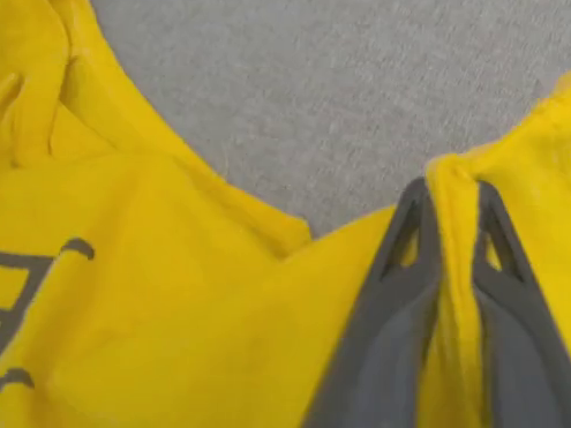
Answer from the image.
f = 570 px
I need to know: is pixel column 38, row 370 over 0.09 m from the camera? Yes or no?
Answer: Yes.
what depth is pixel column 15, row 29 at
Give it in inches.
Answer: Close to 9.9 in.
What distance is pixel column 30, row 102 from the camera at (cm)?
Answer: Somewhere near 23.6 cm.
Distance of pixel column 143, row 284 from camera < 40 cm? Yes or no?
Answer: Yes.
